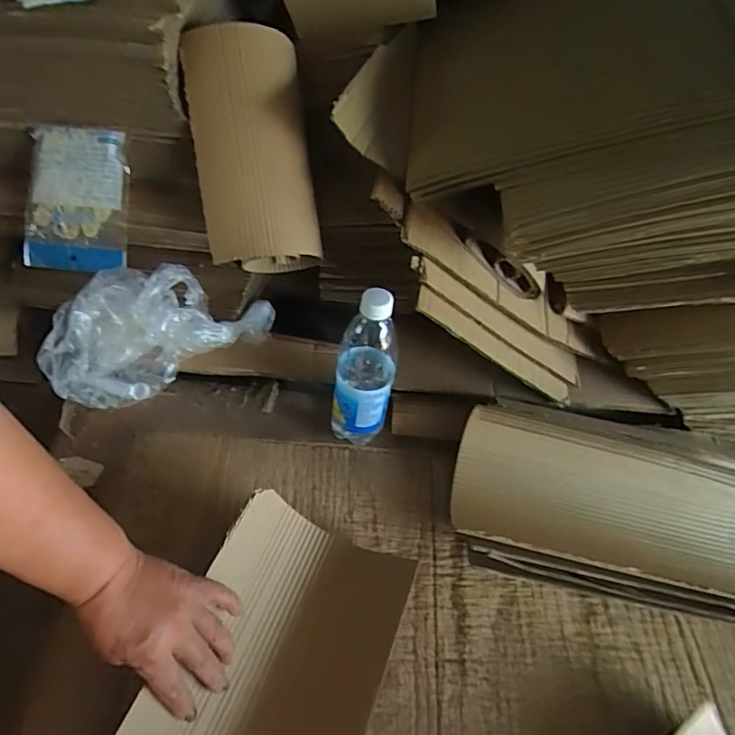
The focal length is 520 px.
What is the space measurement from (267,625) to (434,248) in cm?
44.5

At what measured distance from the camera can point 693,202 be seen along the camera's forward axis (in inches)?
19.52

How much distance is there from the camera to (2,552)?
14.41 inches

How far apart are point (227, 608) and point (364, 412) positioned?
244 mm

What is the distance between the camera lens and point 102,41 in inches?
23.72

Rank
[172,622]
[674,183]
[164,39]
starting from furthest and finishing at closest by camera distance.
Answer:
1. [164,39]
2. [674,183]
3. [172,622]

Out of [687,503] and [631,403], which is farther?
[631,403]

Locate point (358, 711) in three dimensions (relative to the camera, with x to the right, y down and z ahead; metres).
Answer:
(-0.009, 0.313, 0.476)

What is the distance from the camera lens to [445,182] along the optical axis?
56.7 centimetres

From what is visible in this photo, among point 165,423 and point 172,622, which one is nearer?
point 172,622

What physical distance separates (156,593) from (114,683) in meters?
0.100

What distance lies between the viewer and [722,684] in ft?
1.801

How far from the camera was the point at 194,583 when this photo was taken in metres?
0.456

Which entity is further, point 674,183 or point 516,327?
point 516,327

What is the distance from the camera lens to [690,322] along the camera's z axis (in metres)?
0.661

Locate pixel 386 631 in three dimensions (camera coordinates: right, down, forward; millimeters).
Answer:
(18, 263, 519)

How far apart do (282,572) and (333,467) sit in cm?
14.9

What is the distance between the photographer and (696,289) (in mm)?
651

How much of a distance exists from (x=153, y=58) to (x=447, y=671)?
74.4 centimetres

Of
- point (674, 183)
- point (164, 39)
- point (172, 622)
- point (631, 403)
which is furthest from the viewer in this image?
point (631, 403)

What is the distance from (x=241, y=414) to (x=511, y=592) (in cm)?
38.7

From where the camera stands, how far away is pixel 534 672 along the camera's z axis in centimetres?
53.5

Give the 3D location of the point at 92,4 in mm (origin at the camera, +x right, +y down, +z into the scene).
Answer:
(-304, -402, 578)
